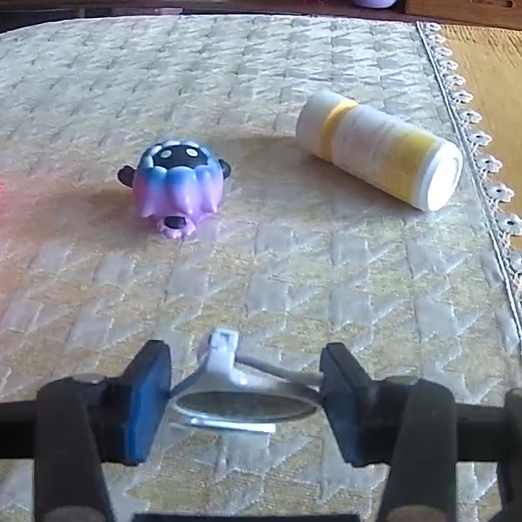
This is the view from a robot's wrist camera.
### If the purple-blue toy gets towed away from the middle of the image, which side goes last, right or left?
[A] left [B] right
[B] right

### For the quickest grab of the purple-blue toy, should the gripper parked at the left or right edge of the picture be used?
[A] right [B] left
[B] left

